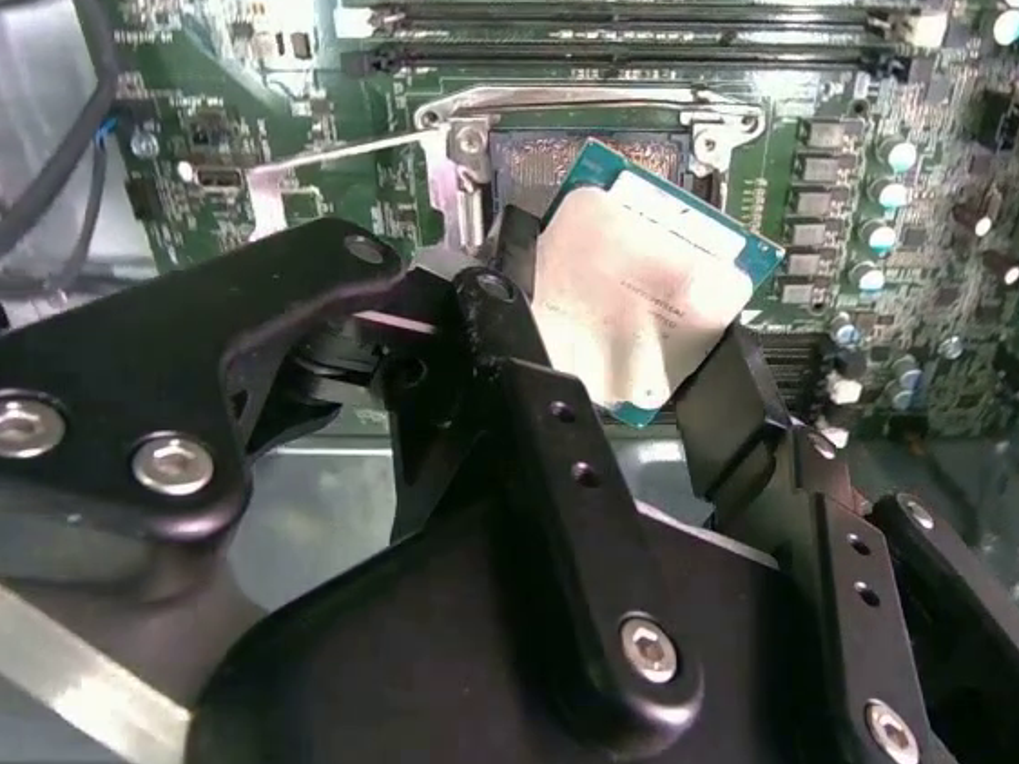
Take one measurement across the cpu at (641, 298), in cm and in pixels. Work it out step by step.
True span ~ 4.3 cm
Endpoints: (537, 236), (716, 343)
Span in the image = sqrt((716 - 537)**2 + (343 - 236)**2) = 209 px
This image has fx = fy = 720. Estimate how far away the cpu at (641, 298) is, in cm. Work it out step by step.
Depth = focal length * true span / span in the image = 720 * 4.3 / 209 = 14.8 cm
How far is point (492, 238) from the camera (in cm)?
14.4
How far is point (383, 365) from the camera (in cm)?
10.8
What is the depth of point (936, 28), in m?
0.18
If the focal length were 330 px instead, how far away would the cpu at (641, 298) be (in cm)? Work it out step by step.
Depth = focal length * true span / span in the image = 330 * 4.3 / 209 = 6.8 cm
